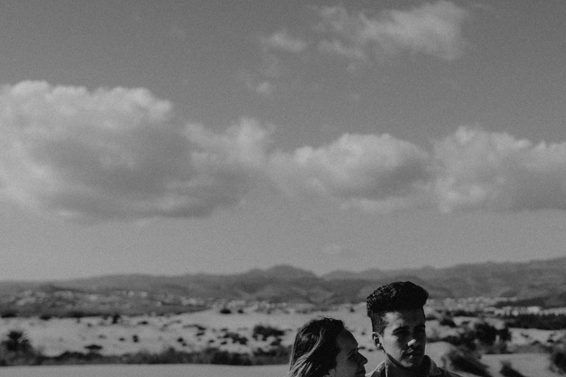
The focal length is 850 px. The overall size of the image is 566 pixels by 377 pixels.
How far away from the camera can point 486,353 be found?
98.5 feet

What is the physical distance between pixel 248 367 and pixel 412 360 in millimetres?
22053

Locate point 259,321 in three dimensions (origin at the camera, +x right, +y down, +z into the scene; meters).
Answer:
(-1.23, 7.51, 48.36)

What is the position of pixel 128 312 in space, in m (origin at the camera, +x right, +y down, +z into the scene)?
(-11.12, 9.20, 64.44)

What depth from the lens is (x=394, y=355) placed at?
3.38m

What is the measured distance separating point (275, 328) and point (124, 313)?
23.9m

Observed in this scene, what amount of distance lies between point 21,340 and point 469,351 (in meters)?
16.0

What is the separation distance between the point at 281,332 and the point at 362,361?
124 feet

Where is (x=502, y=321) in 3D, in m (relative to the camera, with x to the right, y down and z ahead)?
(13.33, 8.14, 50.70)

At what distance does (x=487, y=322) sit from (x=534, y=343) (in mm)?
10328

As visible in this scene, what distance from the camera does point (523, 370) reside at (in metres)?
25.6

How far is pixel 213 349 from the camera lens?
3002 cm

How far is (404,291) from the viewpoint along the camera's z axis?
131 inches

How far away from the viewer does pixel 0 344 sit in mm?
30722

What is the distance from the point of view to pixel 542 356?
1063 inches

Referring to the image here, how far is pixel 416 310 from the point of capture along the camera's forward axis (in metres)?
3.33

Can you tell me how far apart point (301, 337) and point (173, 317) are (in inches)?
1906

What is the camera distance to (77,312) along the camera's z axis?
196 feet
